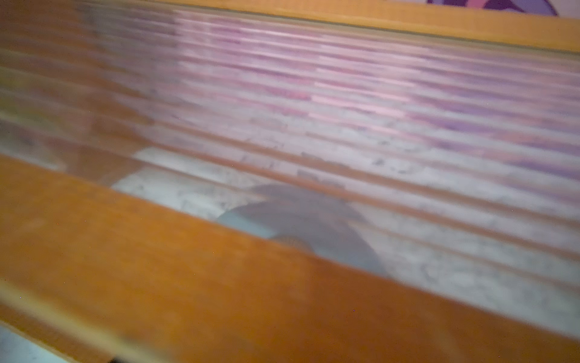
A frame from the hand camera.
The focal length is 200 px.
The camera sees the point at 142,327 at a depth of 102 mm.
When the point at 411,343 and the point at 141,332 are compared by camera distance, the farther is the point at 141,332.
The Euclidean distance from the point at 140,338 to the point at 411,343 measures 117 mm.
